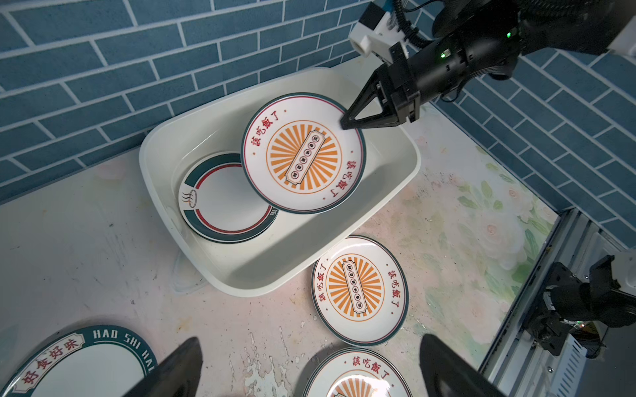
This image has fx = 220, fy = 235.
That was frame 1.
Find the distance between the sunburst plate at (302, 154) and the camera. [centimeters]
32.9 centimetres

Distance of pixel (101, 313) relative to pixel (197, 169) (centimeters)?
25.3 centimetres

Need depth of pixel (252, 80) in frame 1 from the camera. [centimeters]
53.9 centimetres

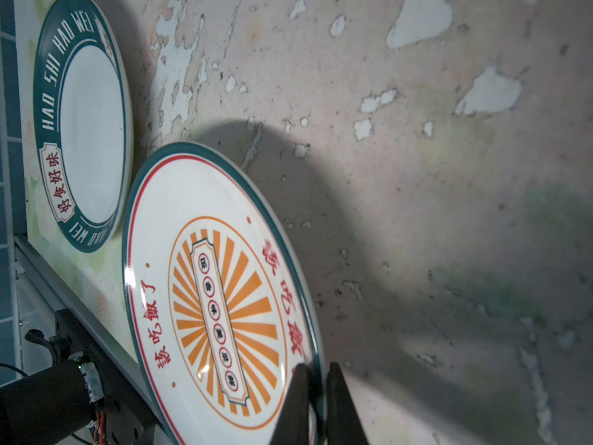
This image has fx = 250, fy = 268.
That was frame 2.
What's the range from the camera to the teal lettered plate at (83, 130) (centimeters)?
23.7 centimetres

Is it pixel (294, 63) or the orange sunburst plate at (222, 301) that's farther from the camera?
The orange sunburst plate at (222, 301)

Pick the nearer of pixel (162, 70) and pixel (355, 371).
Pixel (355, 371)

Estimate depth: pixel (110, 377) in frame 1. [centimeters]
29.8 centimetres

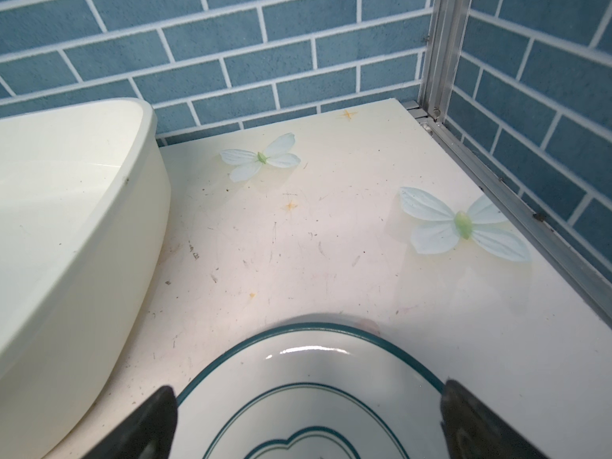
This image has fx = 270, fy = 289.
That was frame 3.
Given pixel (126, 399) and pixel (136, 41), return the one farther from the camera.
Pixel (136, 41)

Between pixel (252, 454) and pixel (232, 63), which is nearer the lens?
Pixel (252, 454)

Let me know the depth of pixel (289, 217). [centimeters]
26.5 centimetres

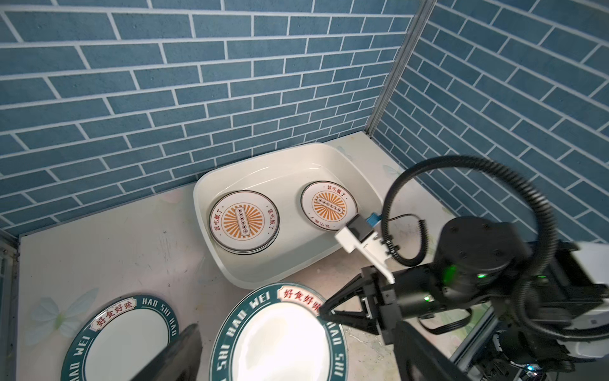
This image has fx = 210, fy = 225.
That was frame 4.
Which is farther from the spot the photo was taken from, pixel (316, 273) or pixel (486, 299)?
Pixel (316, 273)

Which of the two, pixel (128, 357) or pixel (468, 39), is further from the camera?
Pixel (468, 39)

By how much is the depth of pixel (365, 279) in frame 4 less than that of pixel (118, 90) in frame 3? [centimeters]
9.8 centimetres

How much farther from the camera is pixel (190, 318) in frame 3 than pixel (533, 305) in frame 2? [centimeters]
12.6 centimetres

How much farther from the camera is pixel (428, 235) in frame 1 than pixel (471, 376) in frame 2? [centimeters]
40.2 centimetres

